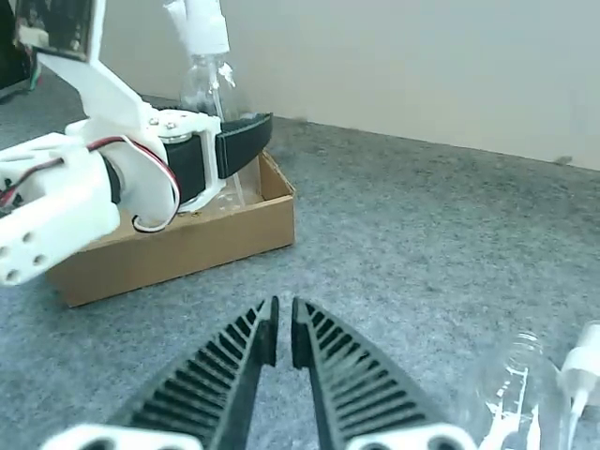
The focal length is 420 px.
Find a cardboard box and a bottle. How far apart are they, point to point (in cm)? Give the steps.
Cardboard box: pixel (126, 262), depth: about 25.5 cm
Bottle: pixel (513, 407), depth: about 20.4 cm
Offset in the image plane: about 21.9 cm
Depth offset = 25.5 - 20.4 = 5.1 cm
Straight-line distance = sqrt(offset in the image plane^2 + depth offset^2) = sqrt(21.9^2 + 5.1^2) = 22.5 cm
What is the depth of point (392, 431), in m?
0.08
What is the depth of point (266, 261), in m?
0.29
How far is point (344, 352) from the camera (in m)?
0.10
